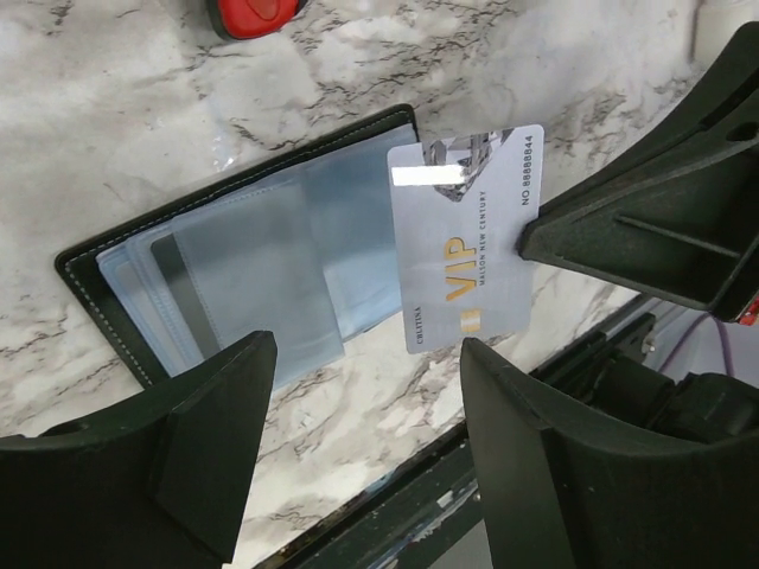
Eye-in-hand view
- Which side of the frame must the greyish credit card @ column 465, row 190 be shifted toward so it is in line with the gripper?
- left
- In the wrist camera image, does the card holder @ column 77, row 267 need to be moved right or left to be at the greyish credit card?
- right
